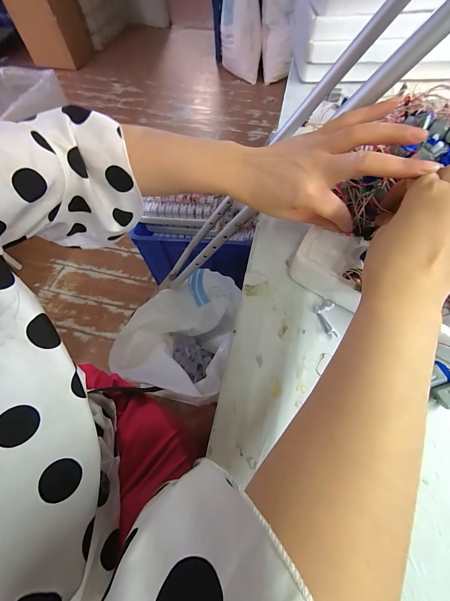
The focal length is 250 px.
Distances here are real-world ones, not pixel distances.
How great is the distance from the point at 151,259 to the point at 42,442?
0.767 m

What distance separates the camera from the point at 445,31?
0.172 metres

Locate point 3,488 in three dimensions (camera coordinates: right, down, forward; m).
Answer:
(-0.173, 0.147, 0.192)

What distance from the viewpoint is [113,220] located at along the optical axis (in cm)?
34.2

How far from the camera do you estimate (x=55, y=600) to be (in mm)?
168

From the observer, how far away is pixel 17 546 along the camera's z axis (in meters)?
0.177

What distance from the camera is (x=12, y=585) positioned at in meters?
0.162

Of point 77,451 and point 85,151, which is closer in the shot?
point 77,451

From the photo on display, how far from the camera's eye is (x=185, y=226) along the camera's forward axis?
2.916ft

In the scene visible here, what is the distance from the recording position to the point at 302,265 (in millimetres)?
262

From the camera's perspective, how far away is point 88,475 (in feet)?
0.738

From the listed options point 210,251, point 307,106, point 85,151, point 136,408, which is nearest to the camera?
point 85,151

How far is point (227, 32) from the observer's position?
189.5 centimetres

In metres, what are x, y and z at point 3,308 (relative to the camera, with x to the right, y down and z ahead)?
(-0.172, 0.006, 0.190)

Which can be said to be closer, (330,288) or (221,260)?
(330,288)

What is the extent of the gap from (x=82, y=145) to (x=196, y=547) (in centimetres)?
35.7

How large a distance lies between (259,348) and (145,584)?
0.584 feet

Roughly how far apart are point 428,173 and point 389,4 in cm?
20.1

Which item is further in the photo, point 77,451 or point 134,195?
point 134,195

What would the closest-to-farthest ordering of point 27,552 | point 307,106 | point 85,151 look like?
point 27,552, point 85,151, point 307,106

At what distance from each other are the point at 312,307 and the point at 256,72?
2613mm

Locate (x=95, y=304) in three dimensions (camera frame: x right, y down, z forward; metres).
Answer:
(-0.579, 0.020, 1.096)

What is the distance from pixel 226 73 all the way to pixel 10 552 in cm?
291.8
